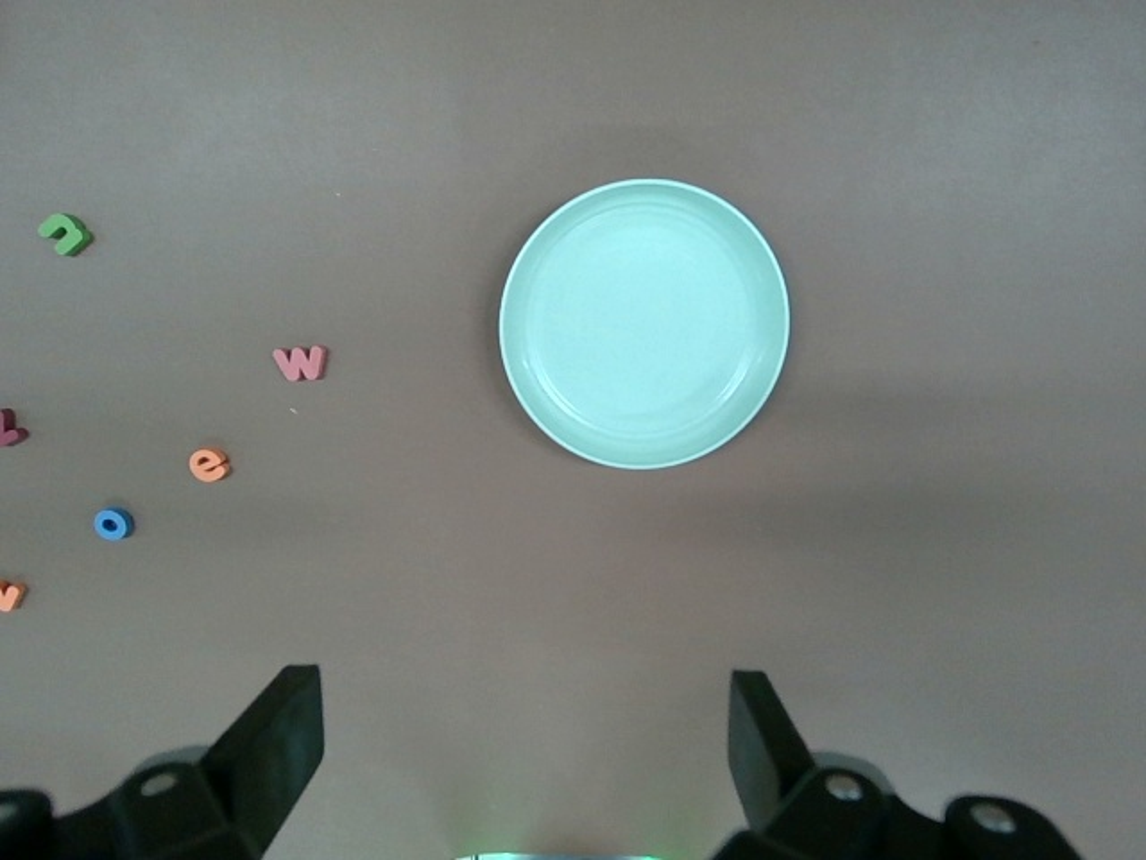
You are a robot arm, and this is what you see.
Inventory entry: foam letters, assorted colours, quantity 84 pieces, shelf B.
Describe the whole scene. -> An empty mint-green round plate sits on a plain grey-brown surface, with several small colourful letter-shaped pieces scattered to its left. Two dark gripper fingers reach in from the bottom corners of the view.
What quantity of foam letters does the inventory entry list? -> 84 pieces
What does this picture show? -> It shows a gripper's view of a plain surface with a round mint-coloured plate and a few small coloured letters.
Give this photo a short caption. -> Mint plate and scattered toy letters
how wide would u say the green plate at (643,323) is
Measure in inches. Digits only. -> 7.8
